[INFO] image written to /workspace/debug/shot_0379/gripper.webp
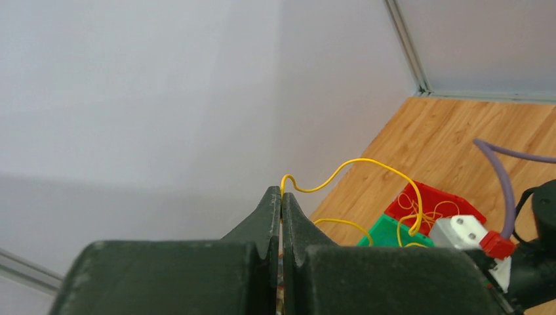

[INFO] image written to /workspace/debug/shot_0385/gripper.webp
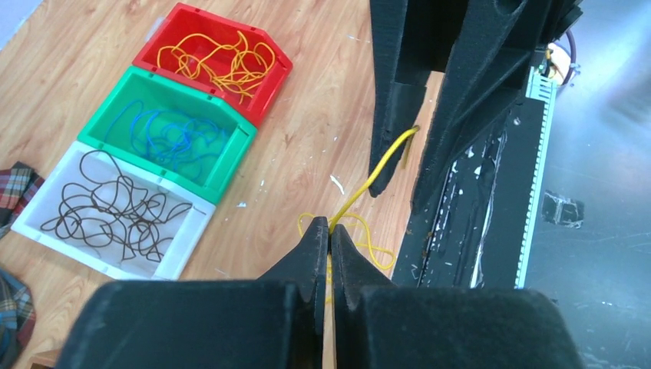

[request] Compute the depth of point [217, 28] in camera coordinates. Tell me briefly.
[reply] The photo places point [217, 28] at a depth of 47.9 centimetres.
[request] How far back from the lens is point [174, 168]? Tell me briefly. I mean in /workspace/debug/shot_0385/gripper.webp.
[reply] The depth at point [174, 168] is 47.3 centimetres.
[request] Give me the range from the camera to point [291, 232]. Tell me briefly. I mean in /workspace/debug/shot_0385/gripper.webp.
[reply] Point [291, 232] is at a depth of 45.2 centimetres.
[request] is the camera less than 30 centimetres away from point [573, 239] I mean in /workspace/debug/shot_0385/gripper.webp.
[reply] No.
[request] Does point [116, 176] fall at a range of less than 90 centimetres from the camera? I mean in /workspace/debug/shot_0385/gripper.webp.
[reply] Yes.
